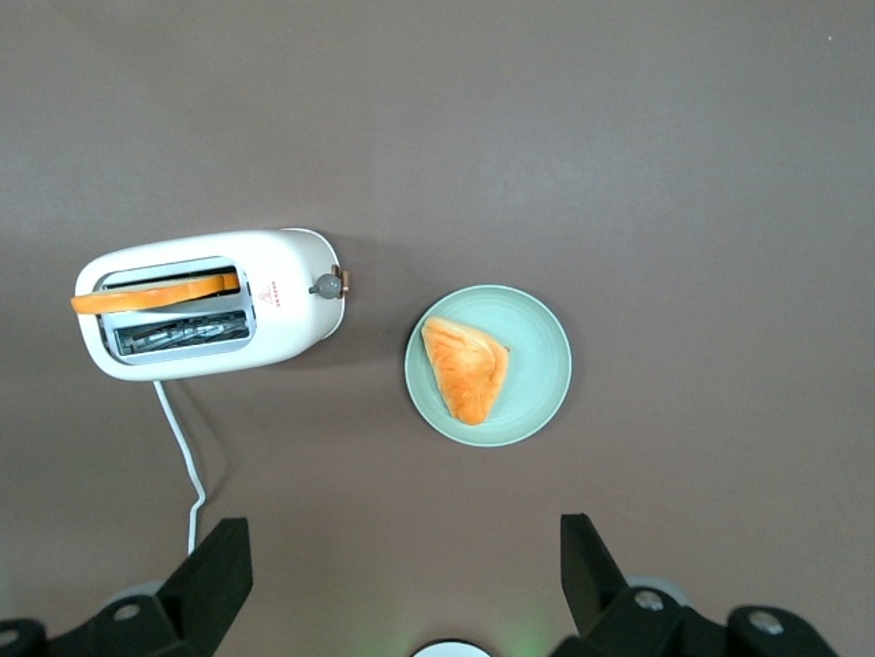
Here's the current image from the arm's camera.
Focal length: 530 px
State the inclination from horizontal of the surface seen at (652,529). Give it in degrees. 0
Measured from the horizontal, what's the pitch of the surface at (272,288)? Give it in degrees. 4
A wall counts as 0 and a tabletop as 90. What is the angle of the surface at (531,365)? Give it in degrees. 85
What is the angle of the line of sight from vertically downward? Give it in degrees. 10
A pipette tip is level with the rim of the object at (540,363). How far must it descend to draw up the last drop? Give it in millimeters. 12
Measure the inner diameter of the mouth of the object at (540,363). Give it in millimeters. 185
